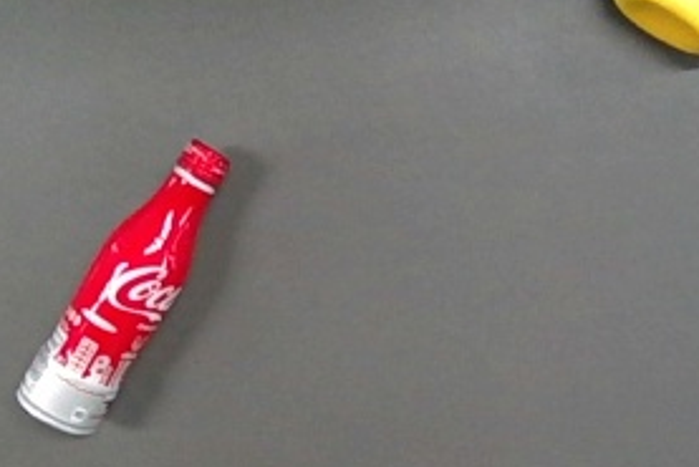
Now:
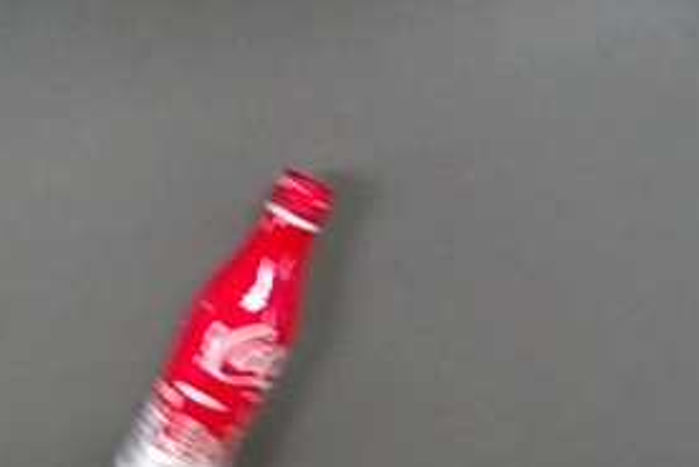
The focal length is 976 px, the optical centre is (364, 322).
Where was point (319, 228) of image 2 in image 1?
[214, 191]
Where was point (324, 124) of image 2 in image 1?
[231, 107]
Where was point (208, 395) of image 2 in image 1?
[105, 320]
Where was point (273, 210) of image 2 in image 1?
[177, 172]
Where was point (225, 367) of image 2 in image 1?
[121, 297]
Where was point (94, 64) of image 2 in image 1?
[44, 36]
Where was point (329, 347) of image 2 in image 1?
[217, 295]
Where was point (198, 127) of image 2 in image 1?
[125, 98]
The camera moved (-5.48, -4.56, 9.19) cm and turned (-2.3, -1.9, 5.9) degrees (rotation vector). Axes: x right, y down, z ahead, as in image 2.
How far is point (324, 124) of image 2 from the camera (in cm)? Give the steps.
In image 1: (231, 107)
Lens distortion: small
With the camera's turn undone = (231, 107) rotated by (2.3, 1.9, -5.9) degrees = (239, 80)
Disparity in x = 239 − 324 = -85 px
Pixels from centre = 239 − 364 = -125 px
Depth = (focal length × move right − pixels from centre × move ahead) / disparity = (976 × (-5.48) − (-125) × 9.19) / (-85) = (-5348.48 − (-1148.75)) / (-85) = -4199.73 / (-85) = 49.4 cm
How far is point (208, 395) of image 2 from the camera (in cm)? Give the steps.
In image 1: (105, 320)
Lens distortion: small
With the camera's turn undone = (105, 320) rotated by (2.3, 1.9, -5.9) degrees = (138, 306)
Disparity in y = 306 − 395 = -89 px
Pixels from centre = 306 − 322 = -16 px
Depth = (focal length × move down − pixels from centre × move ahead) / disparity = (976 × (-4.56) − (-16) × 9.19) / (-89) = (-4450.56 − (-147.04)) / (-89) = -4303.52 / (-89) = 48.4 cm
